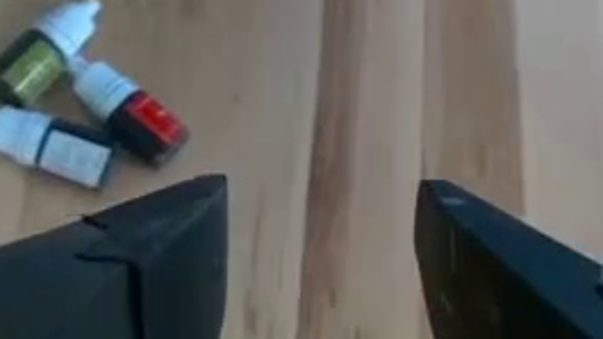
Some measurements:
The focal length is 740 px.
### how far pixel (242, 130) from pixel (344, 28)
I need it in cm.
6.3 cm

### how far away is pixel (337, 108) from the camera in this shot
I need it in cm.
28.2 cm

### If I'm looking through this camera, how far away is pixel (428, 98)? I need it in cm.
29.5 cm

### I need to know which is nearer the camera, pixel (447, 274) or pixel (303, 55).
pixel (447, 274)

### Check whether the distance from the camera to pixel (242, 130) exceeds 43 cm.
no

